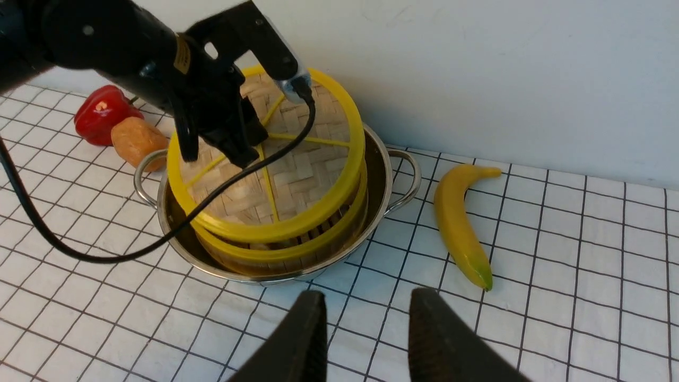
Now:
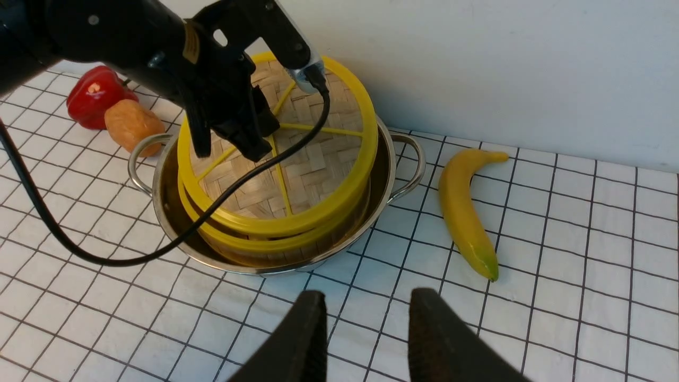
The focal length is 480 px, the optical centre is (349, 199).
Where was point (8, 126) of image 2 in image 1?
[17, 142]
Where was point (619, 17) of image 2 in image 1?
[603, 38]
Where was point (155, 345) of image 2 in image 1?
[158, 353]
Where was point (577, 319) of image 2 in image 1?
[569, 327]
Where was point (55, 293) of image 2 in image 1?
[60, 302]
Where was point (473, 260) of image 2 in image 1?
[468, 270]
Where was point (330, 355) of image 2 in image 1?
[328, 362]
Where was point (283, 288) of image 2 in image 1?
[282, 298]
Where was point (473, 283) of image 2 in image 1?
[468, 293]
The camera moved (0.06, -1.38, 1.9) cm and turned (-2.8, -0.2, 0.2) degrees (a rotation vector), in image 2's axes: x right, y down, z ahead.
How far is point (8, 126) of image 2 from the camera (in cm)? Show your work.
Same point in image 1: (17, 142)
Lens distortion: small
With the camera's turn undone = (17, 142) rotated by (2.8, 0.2, -0.2) degrees = (17, 119)
Parallax in x = 17 − 8 = 9 px, too small to triangulate
Depth ≈ 72.4 cm
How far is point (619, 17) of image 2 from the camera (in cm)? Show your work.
Same point in image 1: (603, 38)
Lens distortion: small
With the camera's turn undone = (603, 38) rotated by (2.8, 0.2, -0.2) degrees = (609, 10)
Parallax in x = 609 − 619 = -10 px
Pixels from centre = 609 − 349 = 260 px
Depth = (focal length × move right − pixels from centre × move ahead) ÷ parallax = (480 × 0.06 − 260 × 1.9) ÷ (-10) = (28.8 − 494) ÷ (-10) = -465.2 ÷ (-10) = 46.5 cm
